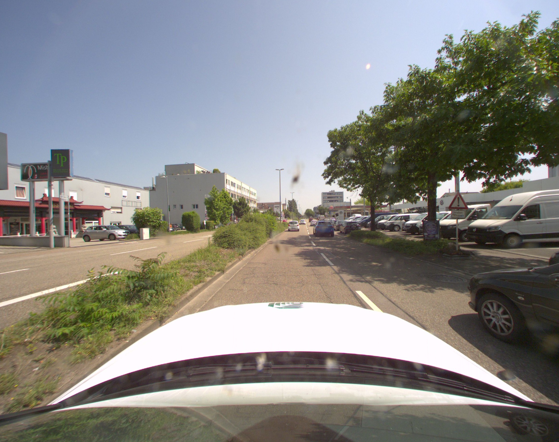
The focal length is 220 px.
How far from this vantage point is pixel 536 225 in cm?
1025

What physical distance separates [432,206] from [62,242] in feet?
71.0

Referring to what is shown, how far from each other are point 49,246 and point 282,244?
49.4 ft

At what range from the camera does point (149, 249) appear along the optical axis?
39.4 ft

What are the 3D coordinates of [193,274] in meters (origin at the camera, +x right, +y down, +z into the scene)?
(-2.18, 1.33, 5.49)

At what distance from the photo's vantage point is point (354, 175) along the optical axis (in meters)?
18.9

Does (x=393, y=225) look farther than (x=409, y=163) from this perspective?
Yes

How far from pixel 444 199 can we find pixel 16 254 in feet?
150

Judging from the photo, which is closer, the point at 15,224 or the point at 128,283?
the point at 128,283

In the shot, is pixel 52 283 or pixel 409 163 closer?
pixel 52 283

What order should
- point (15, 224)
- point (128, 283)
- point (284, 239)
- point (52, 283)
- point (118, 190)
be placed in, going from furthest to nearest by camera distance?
1. point (118, 190)
2. point (15, 224)
3. point (284, 239)
4. point (52, 283)
5. point (128, 283)

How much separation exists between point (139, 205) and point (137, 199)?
4.17 ft

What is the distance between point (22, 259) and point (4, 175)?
9.89 m

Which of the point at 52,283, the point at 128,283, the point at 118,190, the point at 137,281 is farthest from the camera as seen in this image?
the point at 118,190

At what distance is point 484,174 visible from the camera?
879 cm

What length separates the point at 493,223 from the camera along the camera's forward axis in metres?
10.8

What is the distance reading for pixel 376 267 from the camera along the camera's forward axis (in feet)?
23.8

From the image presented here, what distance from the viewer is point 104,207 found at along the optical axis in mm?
38525

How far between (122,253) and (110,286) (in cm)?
928

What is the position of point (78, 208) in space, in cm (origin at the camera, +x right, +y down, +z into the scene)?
(-2785, -171, 3031)

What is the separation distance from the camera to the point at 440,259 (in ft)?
27.8

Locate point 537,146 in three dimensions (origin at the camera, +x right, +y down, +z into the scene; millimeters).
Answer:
(7088, -2008, 5802)

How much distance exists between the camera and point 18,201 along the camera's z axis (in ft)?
79.6
